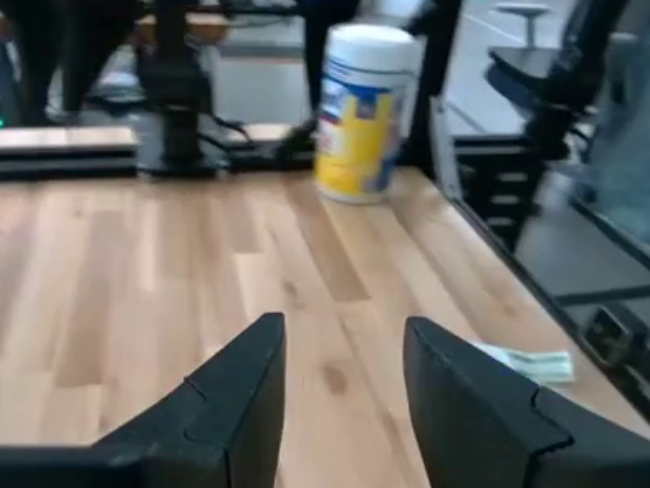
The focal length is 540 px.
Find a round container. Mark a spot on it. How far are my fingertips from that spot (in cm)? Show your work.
Where the fingertips would meet: pixel (355, 348), depth ≈ 11.0 cm
Round container: pixel (371, 58), depth ≈ 61.6 cm
Forward = object depth - fingertip depth = 61.6 - 11.0 = 50.6 cm
Right of the fingertips ≈ 6.5 cm
Down from the fingertips ≈ -24.5 cm
Distance = √(forward² + right² + down²) = √(50.6² + 6.5² + (-24.5)²) = 56.6 cm
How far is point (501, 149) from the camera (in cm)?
86.2
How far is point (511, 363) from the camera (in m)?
0.500
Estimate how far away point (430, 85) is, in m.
0.757
